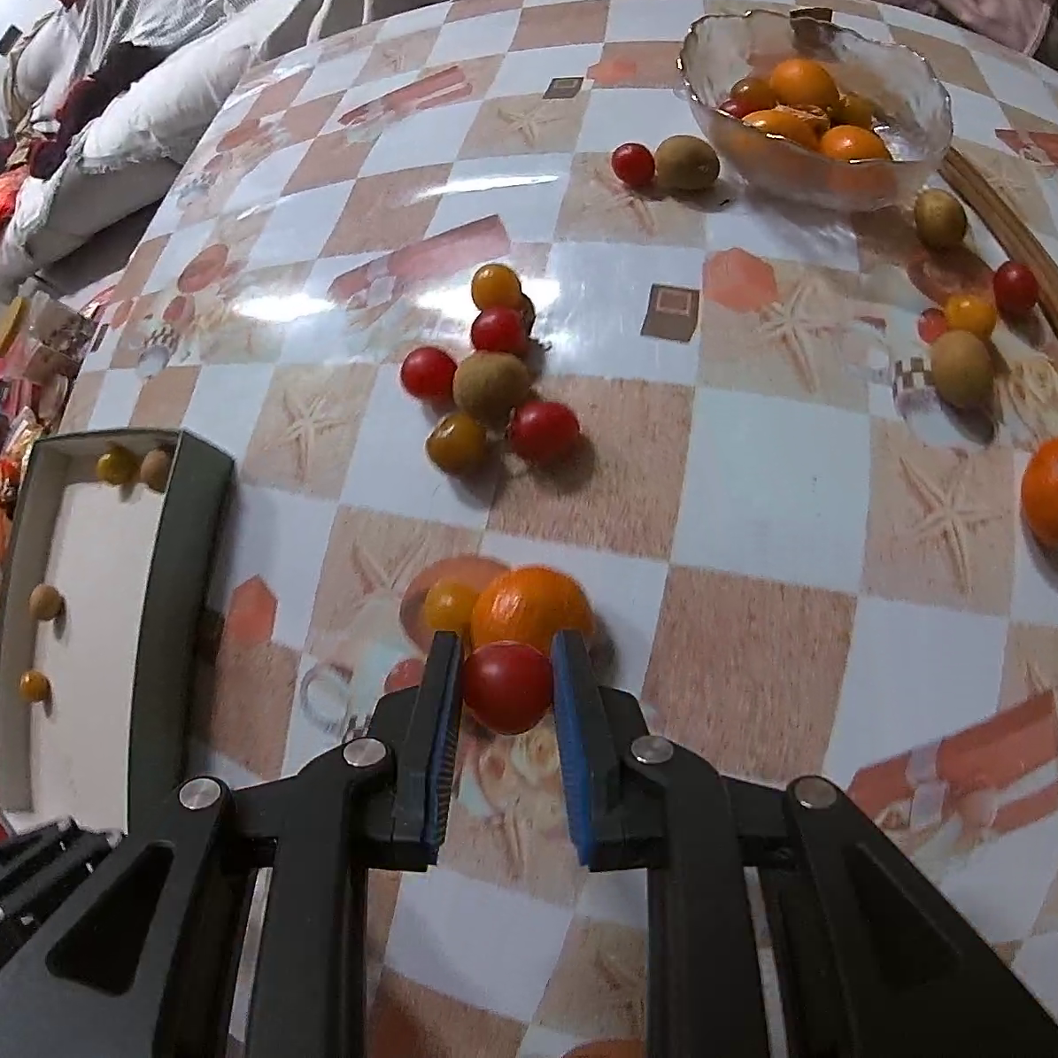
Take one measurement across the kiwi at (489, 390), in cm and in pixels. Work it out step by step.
Real span ≈ 2.6 cm
Opposite edges: (472, 418), (512, 355)
Span in the image = √((512 − 472)² + (418 − 355)²) = 75 px
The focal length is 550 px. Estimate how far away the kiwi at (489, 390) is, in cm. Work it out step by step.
Depth = focal length × real span / span in the image = 550 × 2.6 / 75 = 19.1 cm
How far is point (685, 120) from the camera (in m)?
0.211
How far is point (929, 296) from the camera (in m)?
0.157
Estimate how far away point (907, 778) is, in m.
0.126
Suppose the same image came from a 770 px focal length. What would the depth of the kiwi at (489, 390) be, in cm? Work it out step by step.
Depth = focal length × real span / span in the image = 770 × 2.6 / 75 = 26.7 cm
